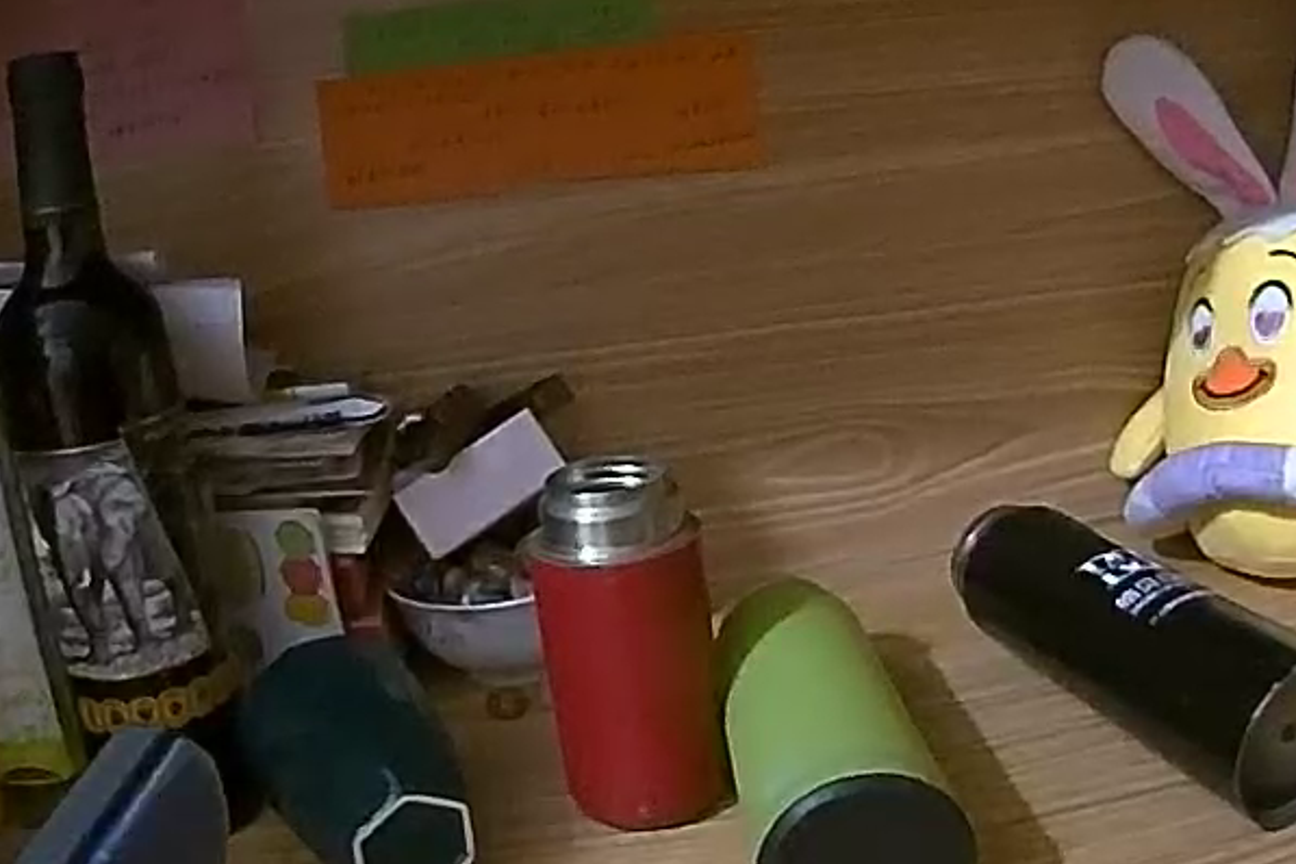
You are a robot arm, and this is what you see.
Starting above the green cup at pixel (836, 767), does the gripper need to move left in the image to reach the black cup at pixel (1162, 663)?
no
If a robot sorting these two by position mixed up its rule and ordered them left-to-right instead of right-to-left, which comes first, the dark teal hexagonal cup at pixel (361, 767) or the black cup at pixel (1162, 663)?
the dark teal hexagonal cup
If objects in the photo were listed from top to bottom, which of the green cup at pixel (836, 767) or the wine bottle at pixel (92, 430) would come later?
the green cup
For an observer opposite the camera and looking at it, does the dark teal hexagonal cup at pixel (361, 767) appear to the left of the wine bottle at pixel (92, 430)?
yes
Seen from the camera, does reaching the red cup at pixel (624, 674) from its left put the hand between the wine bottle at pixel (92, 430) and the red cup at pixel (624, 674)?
yes
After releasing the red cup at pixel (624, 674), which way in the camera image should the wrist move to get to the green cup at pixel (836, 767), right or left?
right
